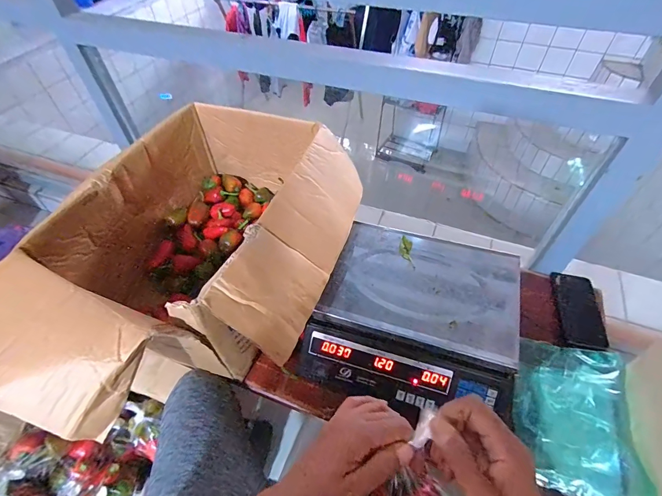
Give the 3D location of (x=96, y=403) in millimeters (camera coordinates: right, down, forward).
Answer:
(-272, 181, 403)

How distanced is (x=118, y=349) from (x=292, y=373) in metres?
0.29

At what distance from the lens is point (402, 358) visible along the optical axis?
0.57 m

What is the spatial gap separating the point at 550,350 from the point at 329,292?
0.42m

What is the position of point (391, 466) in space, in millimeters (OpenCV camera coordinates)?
(49, 176, 279)

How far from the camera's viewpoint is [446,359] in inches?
21.78

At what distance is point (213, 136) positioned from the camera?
2.724ft

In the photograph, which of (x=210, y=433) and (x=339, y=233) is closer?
(x=210, y=433)

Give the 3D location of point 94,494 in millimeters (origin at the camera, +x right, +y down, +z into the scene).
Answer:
(-420, 437, 615)

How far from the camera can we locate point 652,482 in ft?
1.51

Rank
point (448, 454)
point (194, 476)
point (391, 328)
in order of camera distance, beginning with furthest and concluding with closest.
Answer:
point (391, 328), point (194, 476), point (448, 454)

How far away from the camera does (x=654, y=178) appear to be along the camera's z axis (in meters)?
1.75

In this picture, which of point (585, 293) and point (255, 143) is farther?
point (255, 143)

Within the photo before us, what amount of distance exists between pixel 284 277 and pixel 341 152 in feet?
1.06

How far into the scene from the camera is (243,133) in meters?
0.83

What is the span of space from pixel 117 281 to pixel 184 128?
35.9 cm

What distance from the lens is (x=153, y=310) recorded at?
0.71 meters

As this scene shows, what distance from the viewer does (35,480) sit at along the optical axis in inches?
23.66

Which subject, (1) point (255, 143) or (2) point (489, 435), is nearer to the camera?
(2) point (489, 435)

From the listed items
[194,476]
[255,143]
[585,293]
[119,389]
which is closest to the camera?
[119,389]

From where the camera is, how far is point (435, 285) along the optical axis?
617mm

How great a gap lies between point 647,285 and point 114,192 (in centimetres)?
146.5

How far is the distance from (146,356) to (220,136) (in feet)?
1.72
